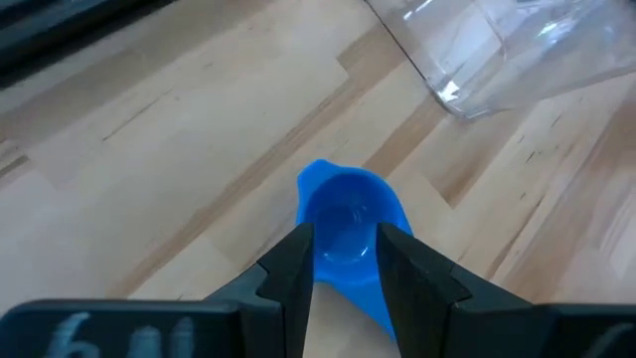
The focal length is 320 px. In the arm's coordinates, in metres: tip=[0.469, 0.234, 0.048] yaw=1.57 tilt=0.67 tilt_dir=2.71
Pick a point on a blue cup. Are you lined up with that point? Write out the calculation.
Blue cup: pixel (348, 200)
Going straight down, the gripper lands at: (308, 245)
Gap right in the image ≈ 0.016 m
Gap up in the image ≈ 0.021 m
Image right, in the arm's axes = (cos(yaw), sin(yaw)) = (cos(1.57), sin(1.57)) = (0.001, 1.000)
Image up, in the arm's axes = (-sin(yaw), cos(yaw)) = (-1.000, 0.001)
Move = gap right * image right + gap up * image up = 0.016 * (0.001, 1.000) + 0.021 * (-1.000, 0.001) = (-0.021, 0.016) m
Goal = tip + move = (0.469, 0.234) + (-0.021, 0.016) = (0.448, 0.250) m
Distance to move = sqrt((-0.021)^2 + 0.016^2) = 0.026 m
Lined up (within 0.02 m)? 0.026 >= 0.02, so no
